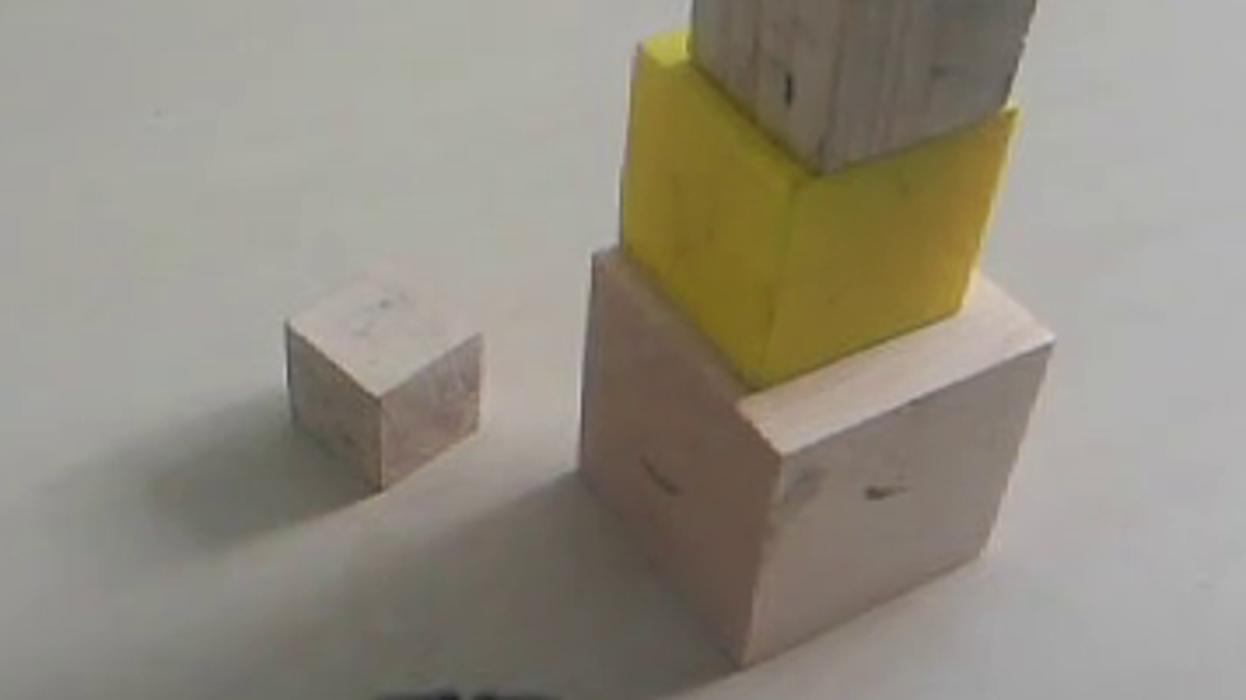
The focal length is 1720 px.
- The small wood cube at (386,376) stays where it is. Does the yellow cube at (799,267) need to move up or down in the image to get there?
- Down.
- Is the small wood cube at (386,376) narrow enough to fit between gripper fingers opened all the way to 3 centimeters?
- Nope.
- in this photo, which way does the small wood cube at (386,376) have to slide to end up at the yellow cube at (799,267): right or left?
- Right.
